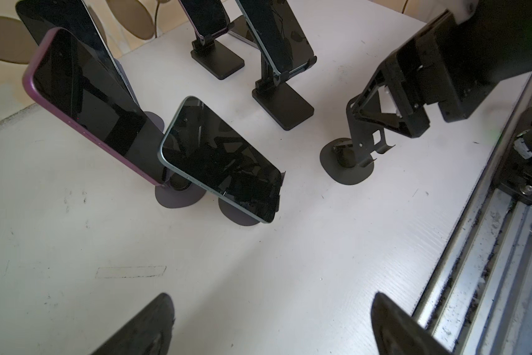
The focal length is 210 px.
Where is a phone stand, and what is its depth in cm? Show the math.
Position in the image: (221, 61)
Opposite edges: (194, 40), (234, 72)
Apparent size = √((234 - 194)² + (72 - 40)²) = 51 px
Real size ≈ 11.5 cm
Distance from the camera = focal length · real size / apparent size = 210 · 11.5 / 51 = 47.4 cm
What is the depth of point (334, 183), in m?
0.325
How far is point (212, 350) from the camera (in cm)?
23.4
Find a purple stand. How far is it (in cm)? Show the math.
Position in the image: (235, 217)
Opposite edges: (218, 205), (252, 225)
Apparent size = √((252 - 218)² + (225 - 205)²) = 39 px
Real size ≈ 5.9 cm
Distance from the camera = focal length · real size / apparent size = 210 · 5.9 / 39 = 31.8 cm
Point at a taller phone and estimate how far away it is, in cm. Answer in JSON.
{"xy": [42, 14], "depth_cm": 25.2}
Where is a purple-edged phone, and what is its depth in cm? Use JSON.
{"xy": [69, 83], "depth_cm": 16.5}
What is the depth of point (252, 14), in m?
0.296
